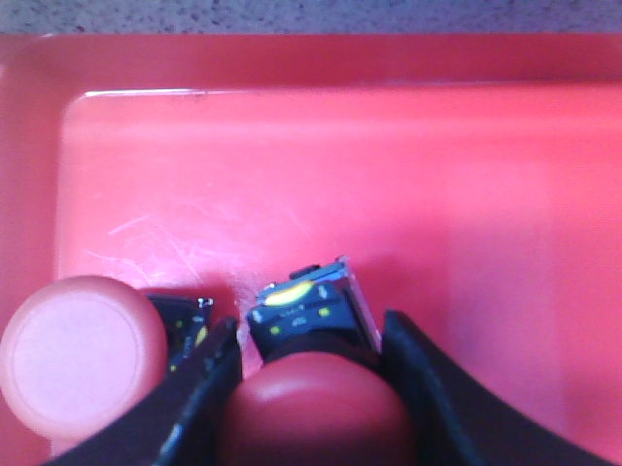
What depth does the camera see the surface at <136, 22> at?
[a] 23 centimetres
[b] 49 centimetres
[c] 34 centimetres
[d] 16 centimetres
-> [d] 16 centimetres
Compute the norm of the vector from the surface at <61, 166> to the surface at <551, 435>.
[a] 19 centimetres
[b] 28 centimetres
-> [a] 19 centimetres
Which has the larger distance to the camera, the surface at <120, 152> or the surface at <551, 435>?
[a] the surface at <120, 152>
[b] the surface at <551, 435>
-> [a] the surface at <120, 152>
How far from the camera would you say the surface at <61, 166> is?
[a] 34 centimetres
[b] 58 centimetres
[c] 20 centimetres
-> [c] 20 centimetres
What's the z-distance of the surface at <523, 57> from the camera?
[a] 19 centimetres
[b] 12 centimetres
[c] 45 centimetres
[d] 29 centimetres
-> [a] 19 centimetres
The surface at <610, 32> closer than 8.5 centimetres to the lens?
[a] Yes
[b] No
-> [b] No
